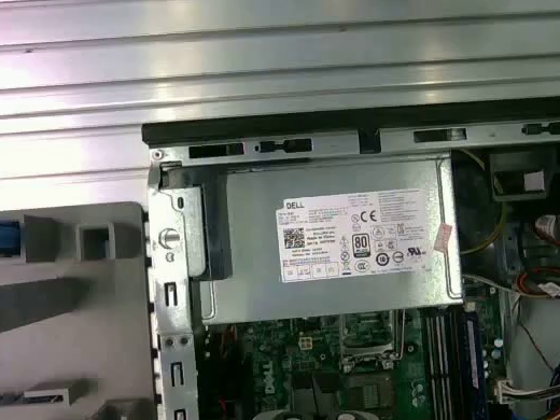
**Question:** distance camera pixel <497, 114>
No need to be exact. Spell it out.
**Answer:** twenty-two centimetres

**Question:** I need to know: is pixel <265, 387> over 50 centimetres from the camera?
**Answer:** no

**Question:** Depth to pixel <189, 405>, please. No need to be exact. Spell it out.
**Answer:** twenty centimetres

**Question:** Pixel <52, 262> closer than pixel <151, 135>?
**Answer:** no

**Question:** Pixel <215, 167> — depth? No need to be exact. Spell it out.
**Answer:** twenty-two centimetres

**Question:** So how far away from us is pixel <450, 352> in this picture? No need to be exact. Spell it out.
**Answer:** thirty-five centimetres

